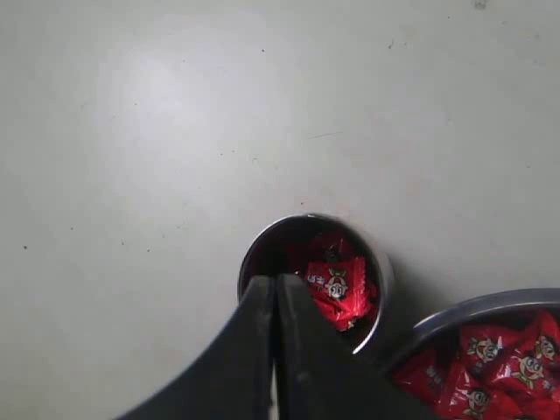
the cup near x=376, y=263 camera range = 7.1 inches
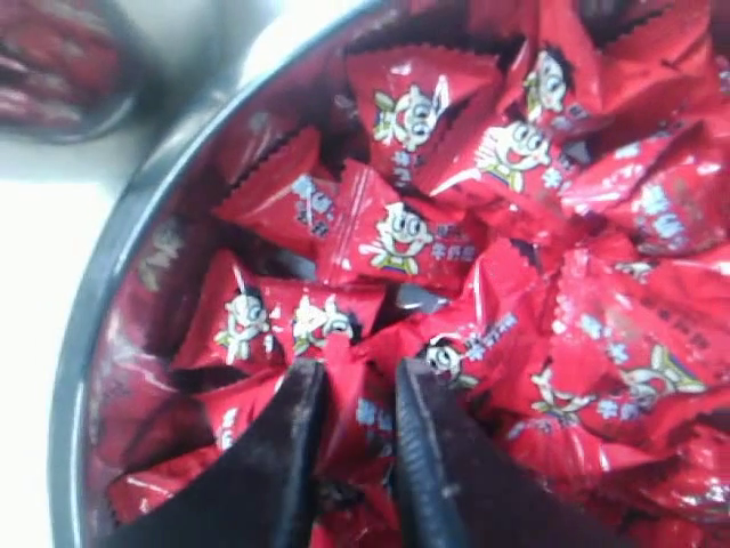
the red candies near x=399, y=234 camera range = 4.9 inches
